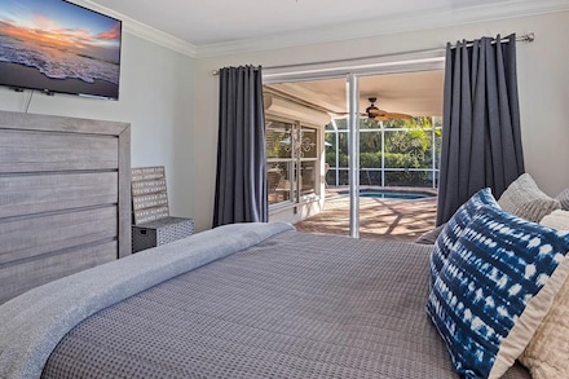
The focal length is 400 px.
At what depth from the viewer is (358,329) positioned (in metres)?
1.06

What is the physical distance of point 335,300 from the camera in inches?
50.0

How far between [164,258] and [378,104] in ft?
10.2

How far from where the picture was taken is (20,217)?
2208 millimetres

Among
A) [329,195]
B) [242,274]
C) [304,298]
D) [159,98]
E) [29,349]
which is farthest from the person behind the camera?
[329,195]

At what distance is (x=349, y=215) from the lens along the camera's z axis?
392 cm

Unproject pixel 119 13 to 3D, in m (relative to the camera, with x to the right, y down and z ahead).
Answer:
(-1.40, -1.51, 3.32)

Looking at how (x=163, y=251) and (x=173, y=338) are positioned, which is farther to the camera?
(x=163, y=251)

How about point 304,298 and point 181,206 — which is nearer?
point 304,298

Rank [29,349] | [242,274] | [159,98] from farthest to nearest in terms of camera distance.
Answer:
[159,98]
[242,274]
[29,349]

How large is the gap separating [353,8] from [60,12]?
7.17 feet

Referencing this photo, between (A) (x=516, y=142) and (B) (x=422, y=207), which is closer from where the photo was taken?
(A) (x=516, y=142)

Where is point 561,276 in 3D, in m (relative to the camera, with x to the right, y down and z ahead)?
(0.57, 0.17, 0.80)

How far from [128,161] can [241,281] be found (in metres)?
1.79

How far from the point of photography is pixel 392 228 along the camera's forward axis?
4.26 meters

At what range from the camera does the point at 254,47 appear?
4.01 metres

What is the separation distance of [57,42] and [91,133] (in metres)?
0.77

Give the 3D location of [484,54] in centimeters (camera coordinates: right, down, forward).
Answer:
(160, -108, 303)

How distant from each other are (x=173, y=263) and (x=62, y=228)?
4.26 feet

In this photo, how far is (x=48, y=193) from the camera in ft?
7.68

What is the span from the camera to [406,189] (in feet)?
13.4

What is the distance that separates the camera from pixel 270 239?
2.10 meters

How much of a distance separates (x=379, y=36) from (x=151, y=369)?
3.36 m
